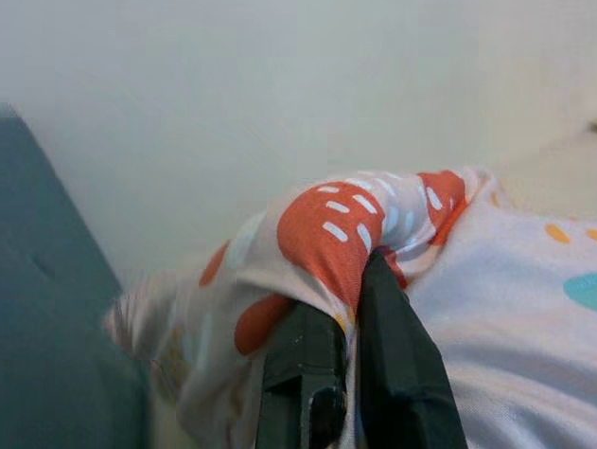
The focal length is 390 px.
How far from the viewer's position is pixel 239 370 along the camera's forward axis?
10.1cm

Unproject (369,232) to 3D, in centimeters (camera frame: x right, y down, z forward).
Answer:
(1.7, 0.2, 9.2)

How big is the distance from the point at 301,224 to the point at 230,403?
59 mm

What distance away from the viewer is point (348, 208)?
0.092 m

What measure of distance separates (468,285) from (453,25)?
2.913ft

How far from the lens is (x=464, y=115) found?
88.9 cm

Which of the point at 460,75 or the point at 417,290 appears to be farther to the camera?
the point at 460,75

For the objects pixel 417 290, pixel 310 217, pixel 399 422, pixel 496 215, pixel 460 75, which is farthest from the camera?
pixel 460 75

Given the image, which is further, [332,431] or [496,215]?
[496,215]

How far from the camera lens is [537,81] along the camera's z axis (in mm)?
936

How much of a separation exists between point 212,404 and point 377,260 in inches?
2.72

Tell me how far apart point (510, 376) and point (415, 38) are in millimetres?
867

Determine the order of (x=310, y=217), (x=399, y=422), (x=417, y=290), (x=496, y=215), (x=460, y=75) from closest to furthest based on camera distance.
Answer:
(x=399, y=422)
(x=310, y=217)
(x=417, y=290)
(x=496, y=215)
(x=460, y=75)

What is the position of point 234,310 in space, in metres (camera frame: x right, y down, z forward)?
(-0.016, 0.022, 0.098)

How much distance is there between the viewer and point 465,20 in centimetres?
82.7

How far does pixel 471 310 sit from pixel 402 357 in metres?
0.047

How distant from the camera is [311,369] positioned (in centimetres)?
6.6

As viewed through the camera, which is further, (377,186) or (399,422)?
(377,186)

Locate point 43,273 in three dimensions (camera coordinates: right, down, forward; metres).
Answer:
(-0.318, 0.061, 0.483)

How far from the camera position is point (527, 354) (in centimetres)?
8.8

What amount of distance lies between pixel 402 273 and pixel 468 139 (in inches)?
35.85

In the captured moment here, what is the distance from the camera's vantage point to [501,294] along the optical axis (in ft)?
0.358

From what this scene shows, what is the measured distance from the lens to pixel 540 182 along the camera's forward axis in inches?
34.60
